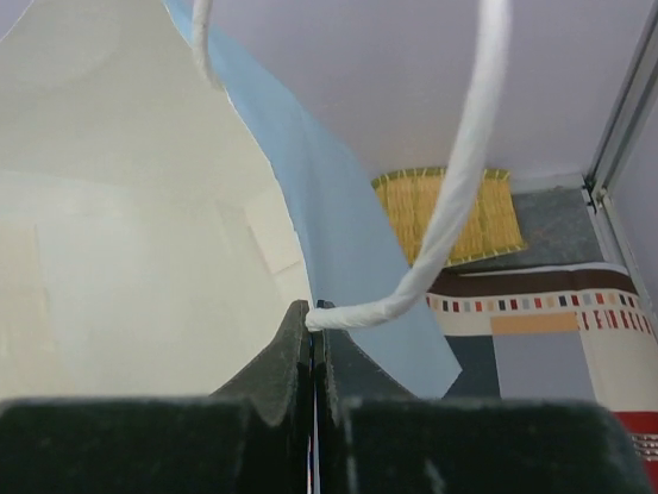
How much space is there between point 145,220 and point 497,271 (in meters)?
0.491

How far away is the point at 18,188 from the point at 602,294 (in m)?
0.598

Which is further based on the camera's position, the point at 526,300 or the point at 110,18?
the point at 526,300

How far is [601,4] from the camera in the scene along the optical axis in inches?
18.82

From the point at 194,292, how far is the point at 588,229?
0.561 meters

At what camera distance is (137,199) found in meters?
0.235

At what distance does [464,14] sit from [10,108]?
453 mm

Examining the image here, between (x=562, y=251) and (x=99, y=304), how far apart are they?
56.6 cm

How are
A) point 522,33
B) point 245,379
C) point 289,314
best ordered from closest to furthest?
point 245,379, point 289,314, point 522,33

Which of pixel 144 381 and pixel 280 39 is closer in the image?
pixel 144 381

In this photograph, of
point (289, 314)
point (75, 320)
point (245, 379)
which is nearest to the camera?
point (245, 379)

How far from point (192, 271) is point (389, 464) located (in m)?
0.226

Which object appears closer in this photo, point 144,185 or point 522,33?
point 144,185

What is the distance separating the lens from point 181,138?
22.0 centimetres

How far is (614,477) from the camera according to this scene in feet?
0.101

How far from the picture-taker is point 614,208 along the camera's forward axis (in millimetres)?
644

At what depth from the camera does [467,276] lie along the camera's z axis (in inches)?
24.19

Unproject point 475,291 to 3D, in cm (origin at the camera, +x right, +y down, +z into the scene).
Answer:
(18.8, 5.7, 60.2)

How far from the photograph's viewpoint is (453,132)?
0.627 m

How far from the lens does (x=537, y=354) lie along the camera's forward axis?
0.545 m

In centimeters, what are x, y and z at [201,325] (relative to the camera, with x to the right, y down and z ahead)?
(-6.6, 4.1, 24.0)

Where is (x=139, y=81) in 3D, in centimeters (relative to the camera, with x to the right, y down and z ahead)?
(-7.9, -6.9, 19.2)

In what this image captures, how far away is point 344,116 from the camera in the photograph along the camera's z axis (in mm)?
608
